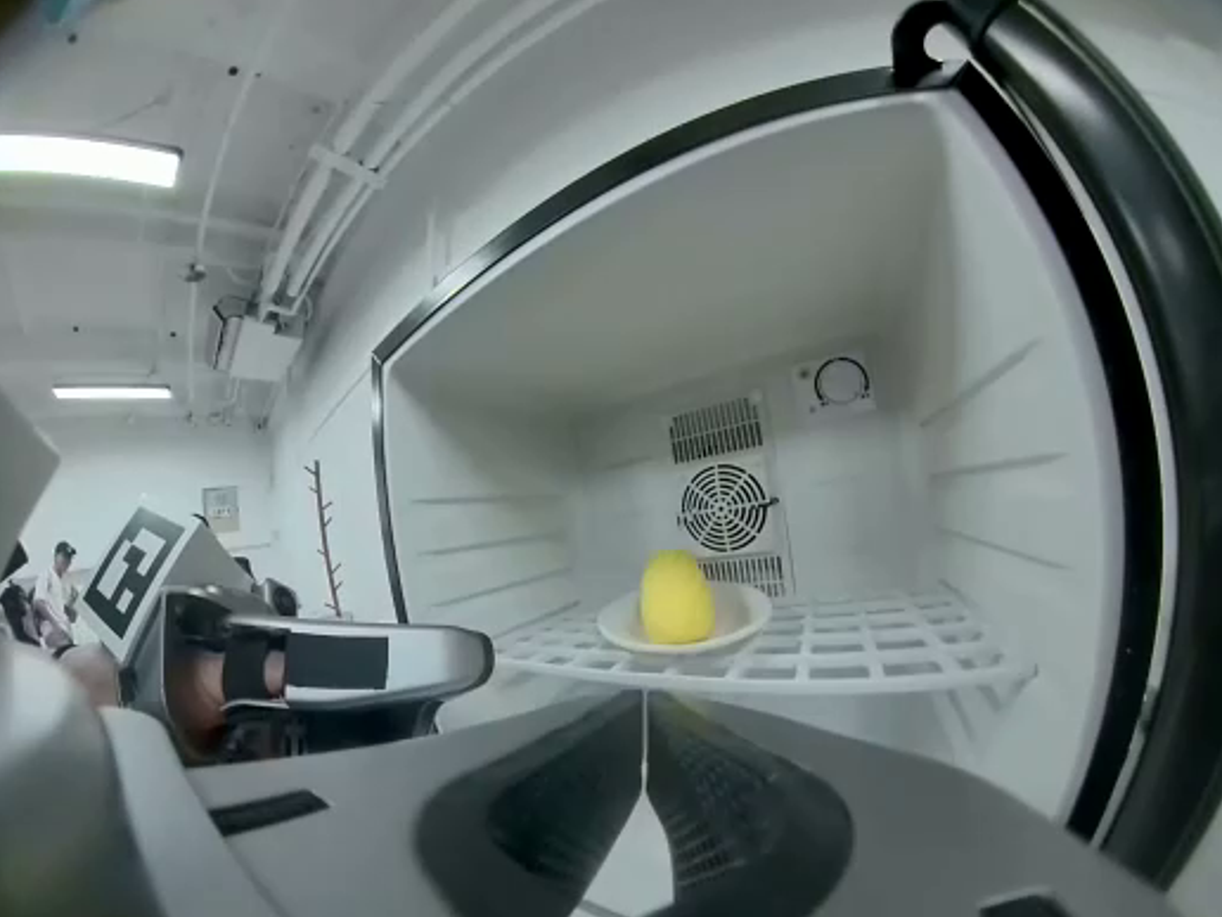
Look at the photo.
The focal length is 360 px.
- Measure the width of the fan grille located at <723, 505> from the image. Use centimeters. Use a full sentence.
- Edge to edge, the fan grille located at <723, 505> spans 7.9 centimeters.
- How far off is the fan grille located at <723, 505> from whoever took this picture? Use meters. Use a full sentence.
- From the lens, the fan grille located at <723, 505> is about 0.322 meters away.
